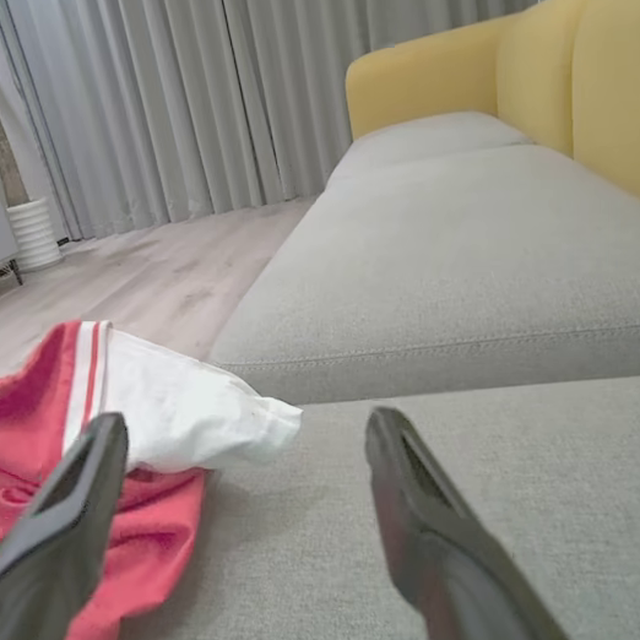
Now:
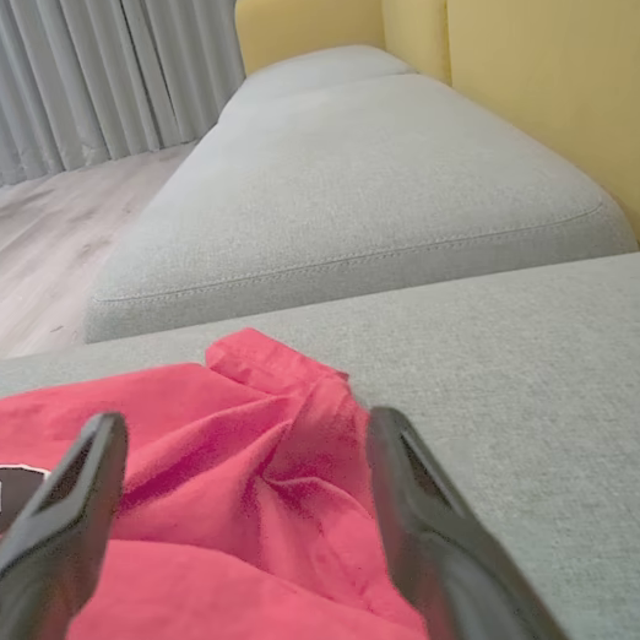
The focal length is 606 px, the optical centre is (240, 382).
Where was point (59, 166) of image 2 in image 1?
[165, 217]
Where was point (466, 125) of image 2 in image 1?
[599, 204]
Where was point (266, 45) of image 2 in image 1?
[375, 110]
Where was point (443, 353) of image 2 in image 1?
[617, 470]
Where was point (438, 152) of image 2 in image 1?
[572, 233]
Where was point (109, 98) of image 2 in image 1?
[218, 156]
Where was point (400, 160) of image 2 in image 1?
[531, 239]
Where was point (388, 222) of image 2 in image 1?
[522, 305]
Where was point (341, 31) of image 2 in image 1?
[452, 97]
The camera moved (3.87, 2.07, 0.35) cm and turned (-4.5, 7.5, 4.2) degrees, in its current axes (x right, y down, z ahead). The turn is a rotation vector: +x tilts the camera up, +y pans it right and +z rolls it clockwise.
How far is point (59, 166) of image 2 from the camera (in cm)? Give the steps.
Same point in image 1: (165, 217)
Lens distortion: small
Corrected for the turn = (165, 217) rotated by (4.5, -7.5, -4.2) degrees = (65, 169)
Disparity in x = 65 − 59 = 6 px, too small to triangulate
Depth ≈ 373.4 cm
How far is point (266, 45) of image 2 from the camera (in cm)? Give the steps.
Same point in image 1: (375, 110)
Lens distortion: small
Corrected for the turn = (375, 110) rotated by (4.5, -7.5, -4.2) degrees = (275, 50)
Disparity in x = 275 − 266 = 9 px, too small to triangulate
Depth ≈ 268.5 cm
